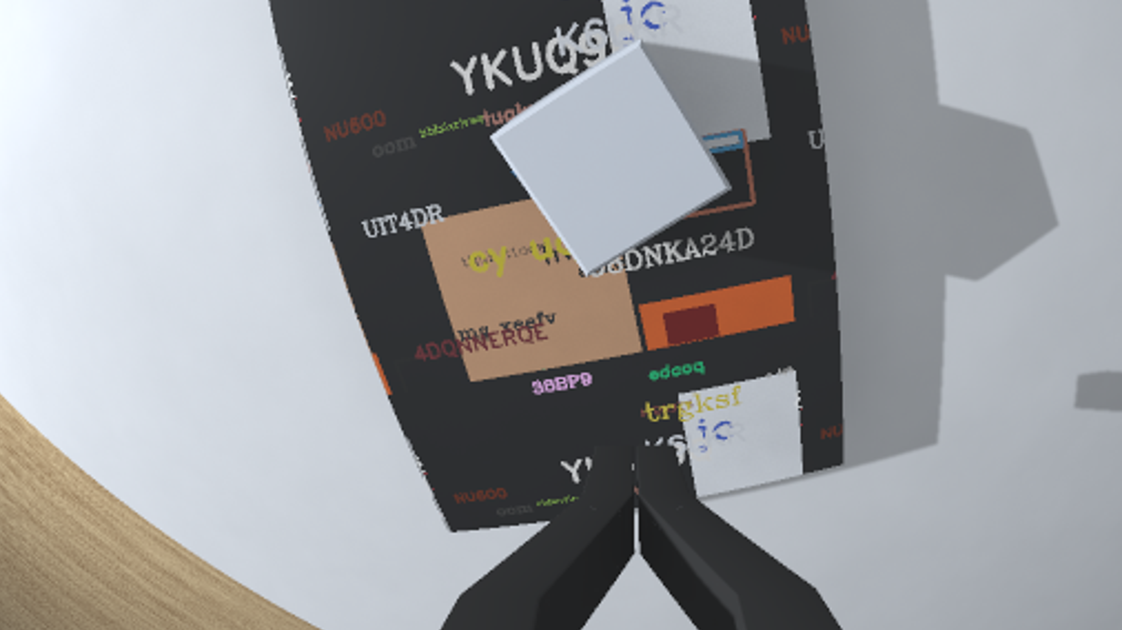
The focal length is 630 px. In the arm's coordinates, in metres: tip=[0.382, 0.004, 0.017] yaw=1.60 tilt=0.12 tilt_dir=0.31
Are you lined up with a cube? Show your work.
Cube: at (610, 158)
Spot straight below the gripper: (625, 342)
Error right in the picture ≈ -0.004 m
Error up in the picture ≈ 0.071 m
Picture right, in the arm's axes = (cos(yaw), sin(yaw)) = (cos(1.60), sin(1.60)) = (-0.029, 1.000)
Picture up, in the arm's axes = (-sin(yaw), cos(yaw)) = (-1.000, -0.029)
Move = error right × picture right + error up × picture up = -0.004 × (-0.029, 1.000) + 0.071 × (-1.000, -0.029) = (-0.071, -0.006) m
Target = tip + move = (0.382, 0.004) + (-0.071, -0.006) = (0.311, -0.002) m
Distance to move = √((-0.071)² + (-0.006)²) = 0.071 m
Lined up (within 0.02 m)? 0.071 ≥ 0.02, so no
